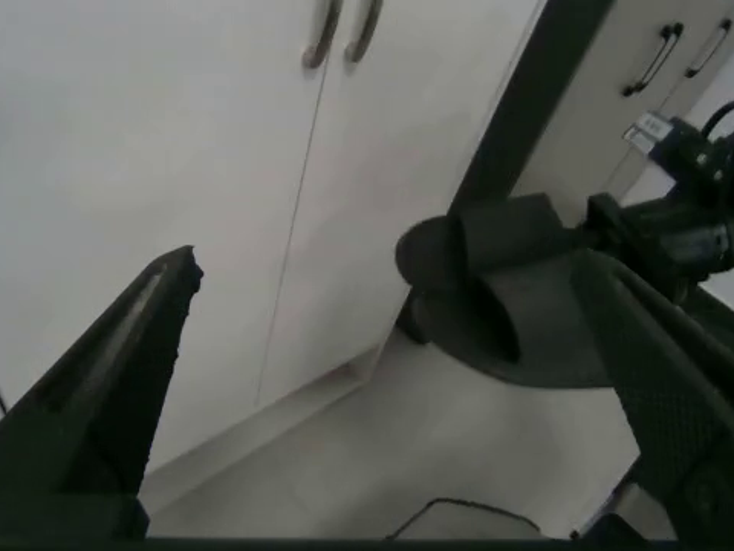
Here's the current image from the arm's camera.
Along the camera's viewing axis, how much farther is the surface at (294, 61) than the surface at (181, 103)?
Approx. 0.046 meters
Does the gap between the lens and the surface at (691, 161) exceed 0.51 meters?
No
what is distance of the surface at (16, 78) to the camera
Approx. 0.195 meters
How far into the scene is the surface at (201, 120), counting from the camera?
Approx. 0.281 meters
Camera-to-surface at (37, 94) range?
Approx. 0.204 meters
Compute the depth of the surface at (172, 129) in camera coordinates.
Approx. 0.268 meters
